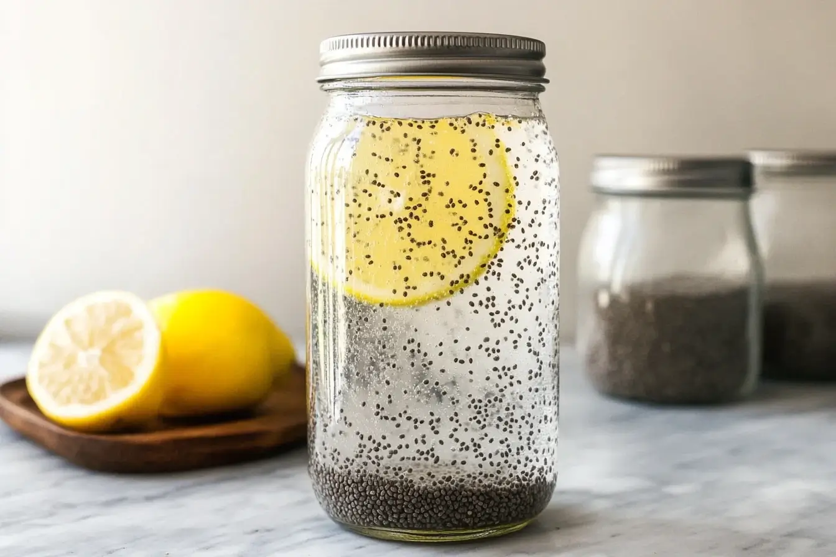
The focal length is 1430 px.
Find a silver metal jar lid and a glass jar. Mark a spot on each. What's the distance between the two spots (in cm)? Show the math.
Silver metal jar lid: at (432, 57), depth ≈ 44.6 cm
Glass jar: at (432, 288), depth ≈ 46.0 cm
Difference across the image ≈ 7.2 cm
Depth difference = 46.0 − 44.6 = 1.4 cm
Total distance = √(difference across the image² + depth difference²) = √(7.2² + 1.4²) = 7.3 cm
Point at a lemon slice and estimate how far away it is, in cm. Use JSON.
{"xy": [410, 207], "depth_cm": 45.7}
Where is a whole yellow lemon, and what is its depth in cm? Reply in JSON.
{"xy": [218, 352], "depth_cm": 59.7}
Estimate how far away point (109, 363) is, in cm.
56.9
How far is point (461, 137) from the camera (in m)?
0.459
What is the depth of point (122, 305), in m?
0.586
